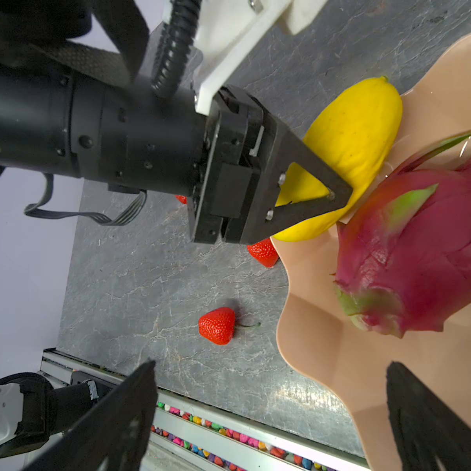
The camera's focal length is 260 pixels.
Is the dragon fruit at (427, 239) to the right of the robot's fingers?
yes

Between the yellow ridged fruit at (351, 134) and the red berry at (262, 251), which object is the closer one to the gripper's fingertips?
the yellow ridged fruit

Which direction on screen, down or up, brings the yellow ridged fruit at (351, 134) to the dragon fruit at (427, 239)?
down

